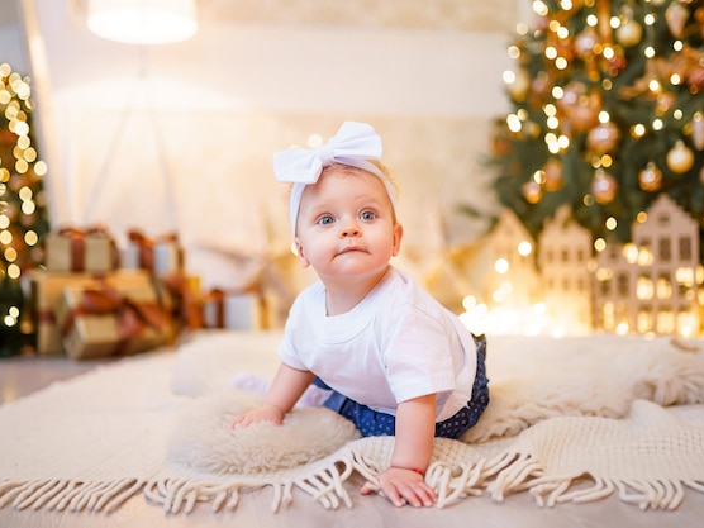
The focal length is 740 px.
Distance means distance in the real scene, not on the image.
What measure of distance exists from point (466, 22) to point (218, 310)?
181 cm

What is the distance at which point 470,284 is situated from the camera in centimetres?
330

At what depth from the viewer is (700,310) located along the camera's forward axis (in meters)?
2.31

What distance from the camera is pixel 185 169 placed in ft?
10.7

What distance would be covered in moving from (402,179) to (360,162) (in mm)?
2290

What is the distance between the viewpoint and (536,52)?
2.81 meters

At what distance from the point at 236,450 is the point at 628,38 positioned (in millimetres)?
2000

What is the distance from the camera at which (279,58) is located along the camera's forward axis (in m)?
3.41

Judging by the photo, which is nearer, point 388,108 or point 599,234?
point 599,234

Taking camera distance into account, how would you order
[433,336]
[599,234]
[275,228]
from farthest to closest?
1. [275,228]
2. [599,234]
3. [433,336]

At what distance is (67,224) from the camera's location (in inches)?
115

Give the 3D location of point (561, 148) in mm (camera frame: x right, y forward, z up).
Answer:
(749, 2635, 412)

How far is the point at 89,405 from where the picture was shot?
1.57 m

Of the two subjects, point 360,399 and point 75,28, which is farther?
point 75,28

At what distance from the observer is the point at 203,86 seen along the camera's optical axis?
3.37 metres

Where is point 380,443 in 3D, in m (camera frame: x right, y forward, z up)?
(0.04, 1.03, -0.25)

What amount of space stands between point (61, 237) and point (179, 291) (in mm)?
473

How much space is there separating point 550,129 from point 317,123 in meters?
1.11

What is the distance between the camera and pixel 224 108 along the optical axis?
338cm

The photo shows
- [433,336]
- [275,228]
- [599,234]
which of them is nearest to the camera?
[433,336]

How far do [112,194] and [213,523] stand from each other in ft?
8.28

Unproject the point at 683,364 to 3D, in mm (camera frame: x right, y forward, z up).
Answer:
(607, 1350, -183)
